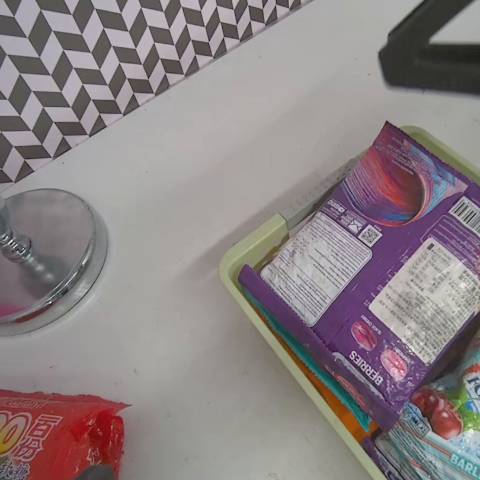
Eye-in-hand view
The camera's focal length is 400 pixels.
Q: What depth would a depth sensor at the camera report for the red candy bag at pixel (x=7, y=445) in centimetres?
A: 28.4
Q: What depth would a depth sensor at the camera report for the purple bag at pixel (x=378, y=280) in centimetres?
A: 28.1
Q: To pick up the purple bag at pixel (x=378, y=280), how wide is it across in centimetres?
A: 16.0
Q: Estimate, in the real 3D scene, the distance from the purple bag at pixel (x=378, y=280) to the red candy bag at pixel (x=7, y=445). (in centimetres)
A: 28.7
